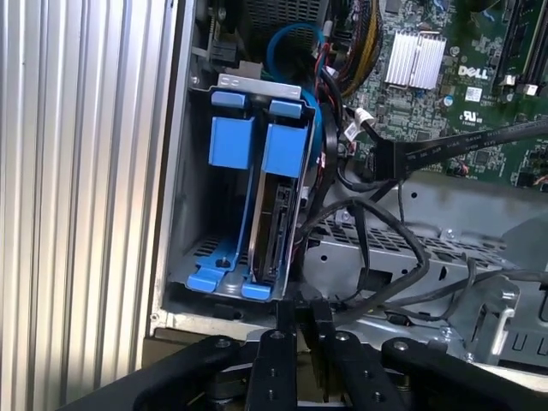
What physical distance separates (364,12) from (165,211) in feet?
0.592

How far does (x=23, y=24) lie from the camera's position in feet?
1.059

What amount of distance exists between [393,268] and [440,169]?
12.1cm

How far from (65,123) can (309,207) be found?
0.877 feet

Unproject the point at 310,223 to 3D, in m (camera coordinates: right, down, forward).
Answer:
(0.026, 0.010, 0.246)

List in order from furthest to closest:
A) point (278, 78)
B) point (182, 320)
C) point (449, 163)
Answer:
point (449, 163), point (278, 78), point (182, 320)

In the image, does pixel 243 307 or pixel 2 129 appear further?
pixel 2 129

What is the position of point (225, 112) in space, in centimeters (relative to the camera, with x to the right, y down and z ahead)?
(-2.6, -5.2, 18.2)

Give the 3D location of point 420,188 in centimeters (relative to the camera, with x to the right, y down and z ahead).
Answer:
(14.3, -2.0, 32.9)

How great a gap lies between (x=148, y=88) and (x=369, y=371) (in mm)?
325

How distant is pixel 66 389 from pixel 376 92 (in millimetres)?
329

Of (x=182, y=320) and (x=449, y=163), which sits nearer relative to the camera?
(x=182, y=320)

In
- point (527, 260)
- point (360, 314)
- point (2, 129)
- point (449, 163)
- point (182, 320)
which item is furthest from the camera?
point (2, 129)

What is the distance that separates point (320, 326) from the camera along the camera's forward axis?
0.125m

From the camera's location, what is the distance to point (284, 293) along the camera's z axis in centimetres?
21.1

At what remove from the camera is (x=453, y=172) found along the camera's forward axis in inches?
11.97

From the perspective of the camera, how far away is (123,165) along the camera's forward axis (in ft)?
1.127

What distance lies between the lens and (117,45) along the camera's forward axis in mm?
324

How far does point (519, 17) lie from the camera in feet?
0.911

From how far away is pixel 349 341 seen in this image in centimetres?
11.1

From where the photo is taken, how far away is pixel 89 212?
0.354 metres

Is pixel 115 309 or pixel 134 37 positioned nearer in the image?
pixel 115 309

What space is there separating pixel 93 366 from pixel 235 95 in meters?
0.190
